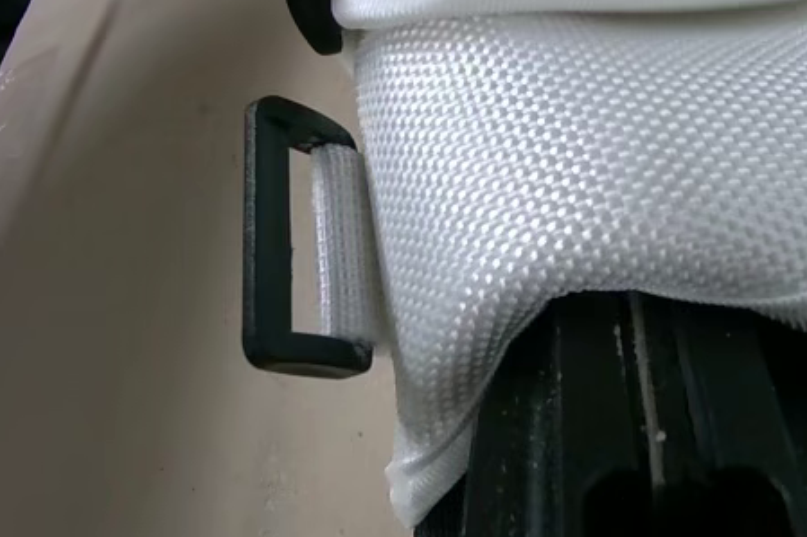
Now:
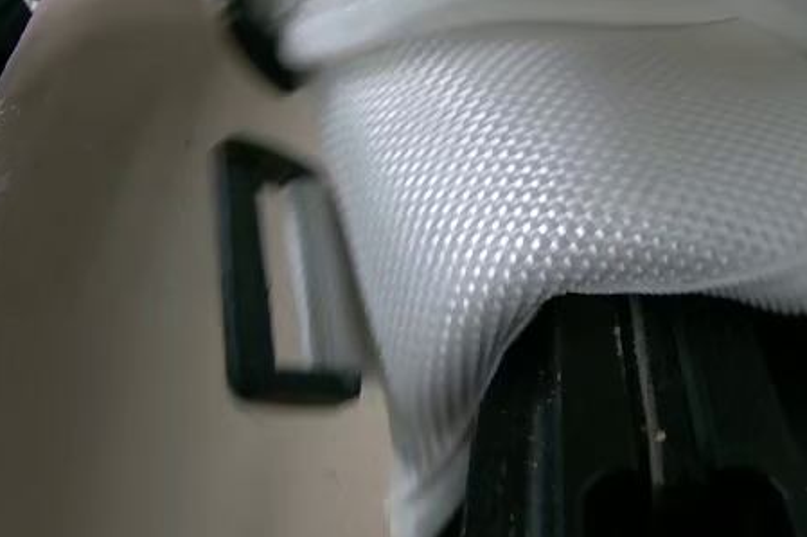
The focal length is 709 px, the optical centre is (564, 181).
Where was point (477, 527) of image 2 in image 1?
on the gripper
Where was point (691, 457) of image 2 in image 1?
on the gripper
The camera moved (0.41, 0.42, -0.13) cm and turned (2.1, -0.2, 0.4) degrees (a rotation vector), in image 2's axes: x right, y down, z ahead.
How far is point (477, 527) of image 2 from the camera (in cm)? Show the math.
Same point in image 1: it moves with the camera, so can't triangulate
Depth by eye ≈ 5.5 cm
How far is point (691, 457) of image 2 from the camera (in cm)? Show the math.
Same point in image 1: it moves with the camera, so can't triangulate
Depth by eye ≈ 5.7 cm
